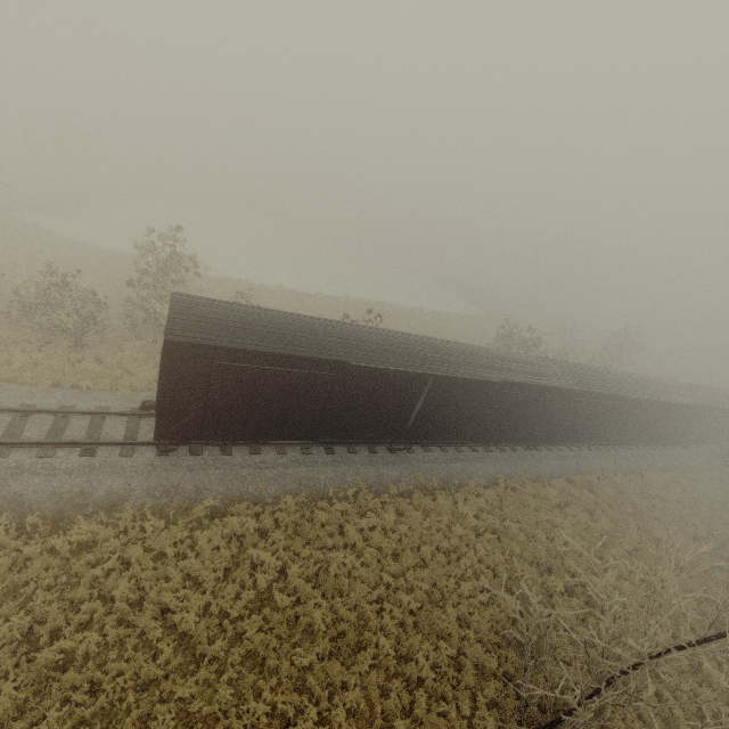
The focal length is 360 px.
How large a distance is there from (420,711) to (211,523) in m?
7.65

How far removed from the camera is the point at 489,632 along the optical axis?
11.0 m

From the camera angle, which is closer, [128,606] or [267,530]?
[128,606]

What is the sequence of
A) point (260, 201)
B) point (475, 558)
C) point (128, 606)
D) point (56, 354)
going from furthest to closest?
1. point (260, 201)
2. point (56, 354)
3. point (475, 558)
4. point (128, 606)

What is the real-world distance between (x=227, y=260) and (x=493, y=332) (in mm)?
31373

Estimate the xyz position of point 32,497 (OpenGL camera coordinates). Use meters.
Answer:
(-9.17, -3.66, -10.06)

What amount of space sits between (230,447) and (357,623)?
287 inches

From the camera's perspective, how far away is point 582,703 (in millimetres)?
7480

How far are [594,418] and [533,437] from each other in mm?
4215

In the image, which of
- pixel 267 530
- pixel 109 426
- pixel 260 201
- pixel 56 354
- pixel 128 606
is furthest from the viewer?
pixel 260 201

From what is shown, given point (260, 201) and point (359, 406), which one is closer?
point (359, 406)

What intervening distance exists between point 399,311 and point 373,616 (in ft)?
99.0

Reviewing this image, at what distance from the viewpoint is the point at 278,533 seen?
1173 centimetres

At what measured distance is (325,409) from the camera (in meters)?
13.2

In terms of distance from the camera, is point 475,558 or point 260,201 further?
point 260,201

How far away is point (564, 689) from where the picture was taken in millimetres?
10906

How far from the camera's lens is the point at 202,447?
523 inches

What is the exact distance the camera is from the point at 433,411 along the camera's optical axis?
15.5 metres

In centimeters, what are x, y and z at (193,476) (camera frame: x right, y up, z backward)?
(-579, -379, -1232)
